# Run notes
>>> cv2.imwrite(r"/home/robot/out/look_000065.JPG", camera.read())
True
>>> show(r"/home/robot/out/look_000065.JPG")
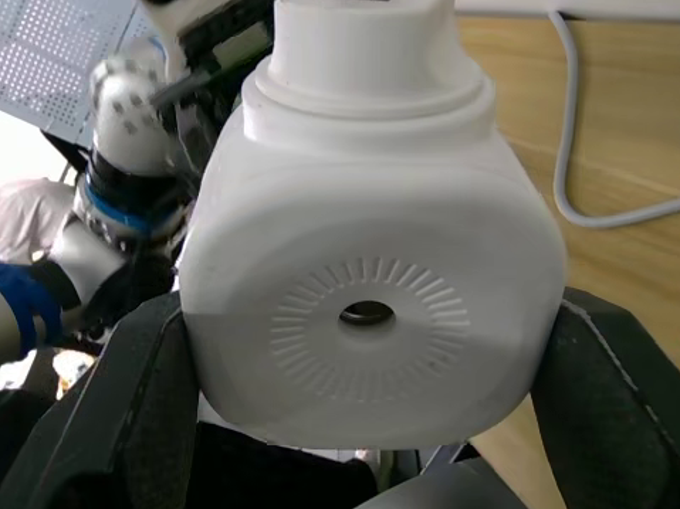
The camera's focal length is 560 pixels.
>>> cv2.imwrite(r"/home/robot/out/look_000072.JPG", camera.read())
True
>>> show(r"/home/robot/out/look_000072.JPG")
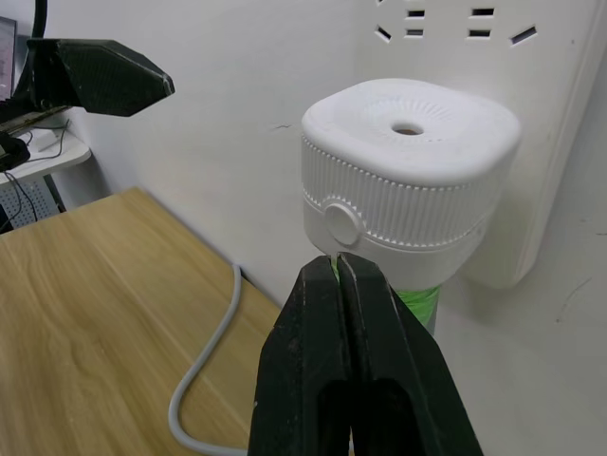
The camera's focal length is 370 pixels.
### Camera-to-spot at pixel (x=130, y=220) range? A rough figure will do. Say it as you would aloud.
Five hundred fifteen millimetres

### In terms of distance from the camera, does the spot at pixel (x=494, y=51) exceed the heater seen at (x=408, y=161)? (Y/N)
Y

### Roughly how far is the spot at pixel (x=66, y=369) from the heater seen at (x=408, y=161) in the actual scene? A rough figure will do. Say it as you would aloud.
Three hundred sixty-two millimetres

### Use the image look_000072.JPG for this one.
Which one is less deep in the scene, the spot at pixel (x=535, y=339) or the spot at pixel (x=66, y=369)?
The spot at pixel (x=535, y=339)

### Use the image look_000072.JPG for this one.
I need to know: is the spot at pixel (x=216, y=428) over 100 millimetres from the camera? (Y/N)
Y

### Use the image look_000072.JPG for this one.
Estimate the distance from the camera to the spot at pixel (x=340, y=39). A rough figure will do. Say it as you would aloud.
One hundred ninety-nine millimetres

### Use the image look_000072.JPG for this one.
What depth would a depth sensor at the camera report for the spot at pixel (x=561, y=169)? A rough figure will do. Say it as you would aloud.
One hundred thirty-two millimetres

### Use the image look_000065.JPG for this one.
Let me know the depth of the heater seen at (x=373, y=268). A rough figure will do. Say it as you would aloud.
Seventy-eight millimetres

